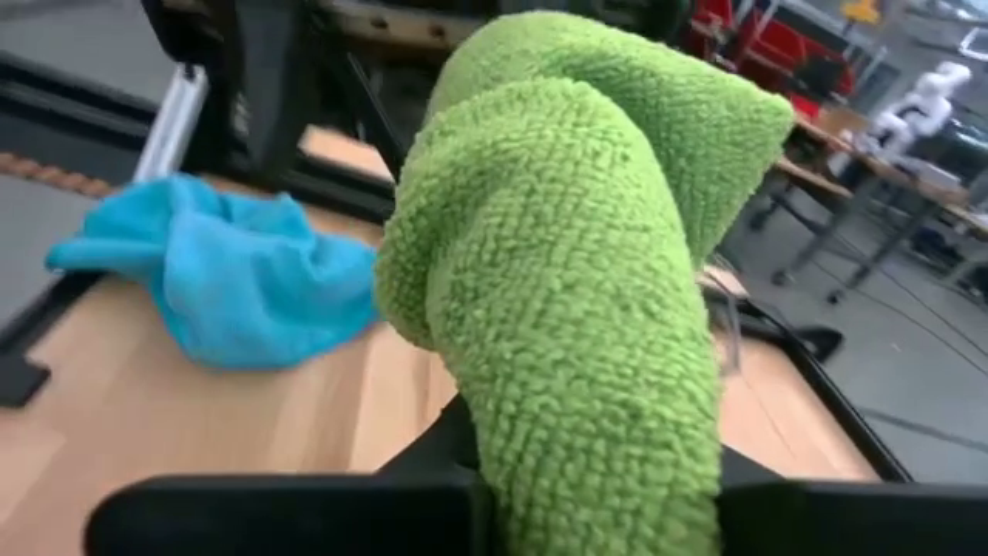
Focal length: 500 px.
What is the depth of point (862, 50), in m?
4.22
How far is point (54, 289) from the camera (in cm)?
30.8
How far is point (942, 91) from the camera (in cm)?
267.0
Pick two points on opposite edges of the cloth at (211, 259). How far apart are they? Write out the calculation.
True size ≈ 19.5 cm
Endpoints: (111, 197), (344, 342)
Size in the image = √((344 - 111)² + (342 - 197)²) = 274 px
